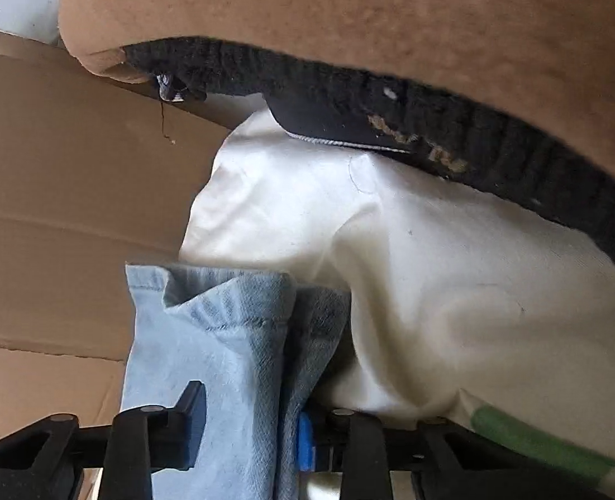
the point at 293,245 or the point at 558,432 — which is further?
the point at 293,245

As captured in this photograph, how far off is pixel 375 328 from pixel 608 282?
0.069 meters

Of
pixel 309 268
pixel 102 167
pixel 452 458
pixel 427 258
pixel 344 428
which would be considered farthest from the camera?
pixel 102 167

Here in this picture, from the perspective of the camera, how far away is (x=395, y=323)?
4.68 inches

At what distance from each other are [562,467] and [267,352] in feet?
0.284

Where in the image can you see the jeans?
(231, 362)

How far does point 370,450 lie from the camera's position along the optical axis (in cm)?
7.5

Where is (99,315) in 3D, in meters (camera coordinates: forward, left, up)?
(0.319, 0.178, -0.054)

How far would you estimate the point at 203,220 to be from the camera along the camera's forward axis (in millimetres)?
257

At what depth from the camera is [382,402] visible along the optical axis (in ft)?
0.362

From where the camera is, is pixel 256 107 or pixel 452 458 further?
pixel 256 107

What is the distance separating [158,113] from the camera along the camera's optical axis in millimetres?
268

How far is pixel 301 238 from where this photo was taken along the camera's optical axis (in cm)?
17.1

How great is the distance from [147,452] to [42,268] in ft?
0.916

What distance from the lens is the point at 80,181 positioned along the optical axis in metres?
0.268

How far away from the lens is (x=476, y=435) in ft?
0.277

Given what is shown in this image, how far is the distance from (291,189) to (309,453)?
4.56 inches

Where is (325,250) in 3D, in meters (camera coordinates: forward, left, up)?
(0.154, -0.007, 0.000)
